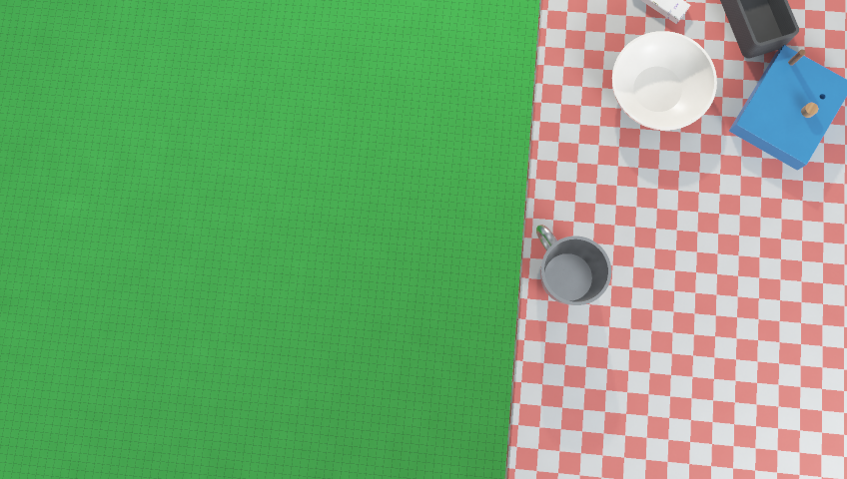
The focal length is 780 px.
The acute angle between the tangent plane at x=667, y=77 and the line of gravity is 90°.
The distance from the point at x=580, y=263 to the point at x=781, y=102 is 0.295 m.
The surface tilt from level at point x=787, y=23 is 89°.
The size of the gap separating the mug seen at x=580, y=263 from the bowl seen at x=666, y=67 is 0.156 m.
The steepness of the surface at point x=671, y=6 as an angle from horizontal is 1°.
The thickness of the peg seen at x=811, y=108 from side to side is 0.014 m.
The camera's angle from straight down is 10°.
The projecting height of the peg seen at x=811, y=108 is 0.011 m.
